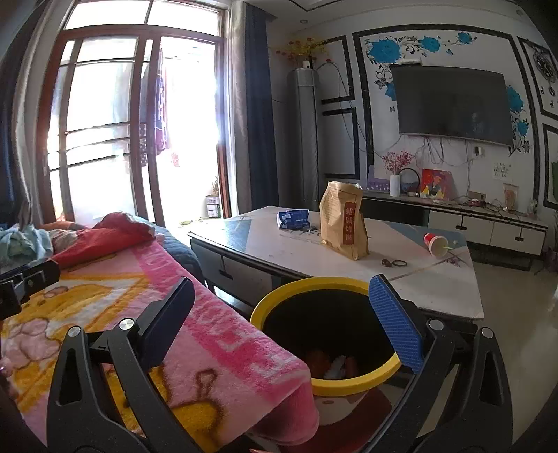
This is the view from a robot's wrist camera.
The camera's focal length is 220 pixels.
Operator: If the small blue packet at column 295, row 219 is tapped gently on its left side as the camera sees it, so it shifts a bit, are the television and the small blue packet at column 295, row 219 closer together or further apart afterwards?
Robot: closer together
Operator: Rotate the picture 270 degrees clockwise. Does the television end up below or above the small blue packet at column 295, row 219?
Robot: above
